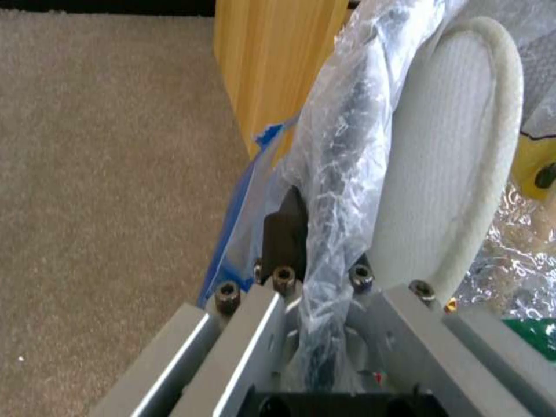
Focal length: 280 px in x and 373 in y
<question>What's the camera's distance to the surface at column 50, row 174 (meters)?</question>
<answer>0.440 m</answer>
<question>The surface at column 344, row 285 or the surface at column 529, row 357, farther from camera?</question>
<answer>The surface at column 344, row 285</answer>
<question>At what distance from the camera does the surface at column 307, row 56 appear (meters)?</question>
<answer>0.336 m</answer>
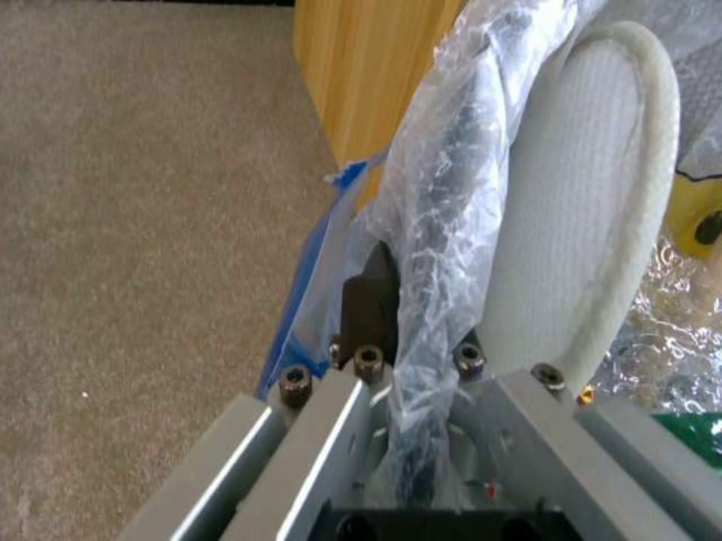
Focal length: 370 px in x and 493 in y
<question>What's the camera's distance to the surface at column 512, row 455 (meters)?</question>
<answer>0.080 m</answer>
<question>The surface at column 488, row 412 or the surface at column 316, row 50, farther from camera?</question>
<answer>The surface at column 316, row 50</answer>
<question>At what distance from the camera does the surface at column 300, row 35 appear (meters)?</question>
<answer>0.665 m</answer>
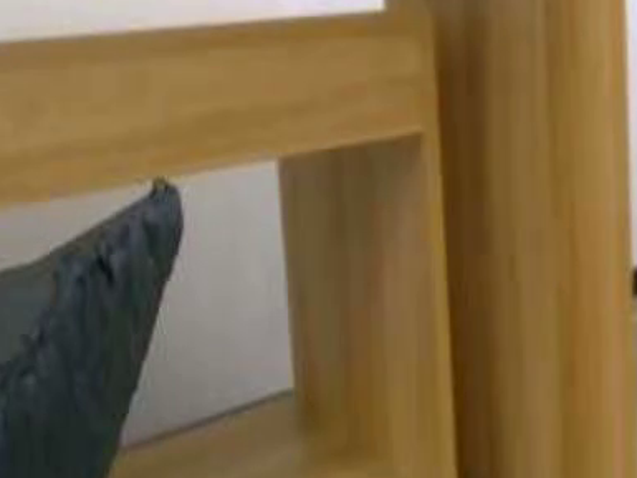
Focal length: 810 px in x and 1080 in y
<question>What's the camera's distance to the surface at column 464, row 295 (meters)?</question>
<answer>0.896 m</answer>
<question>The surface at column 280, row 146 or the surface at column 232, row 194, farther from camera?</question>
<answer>The surface at column 232, row 194</answer>
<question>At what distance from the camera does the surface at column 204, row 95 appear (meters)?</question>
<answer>0.680 m</answer>
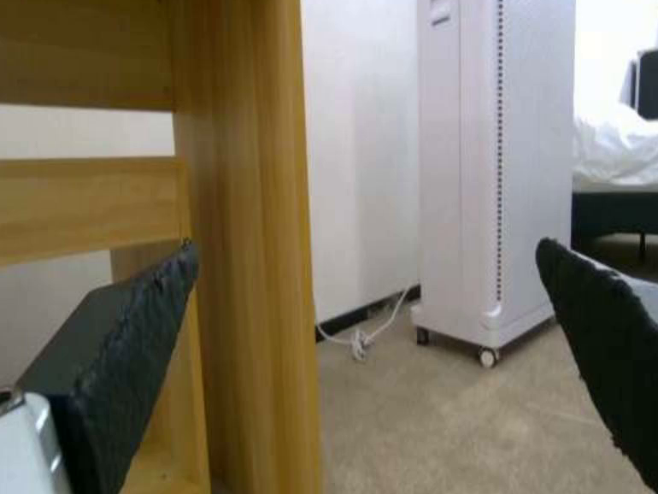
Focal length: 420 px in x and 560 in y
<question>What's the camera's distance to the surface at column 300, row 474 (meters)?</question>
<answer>0.609 m</answer>
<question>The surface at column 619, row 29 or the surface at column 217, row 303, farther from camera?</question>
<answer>The surface at column 619, row 29</answer>
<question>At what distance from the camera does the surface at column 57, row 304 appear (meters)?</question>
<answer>0.970 m</answer>
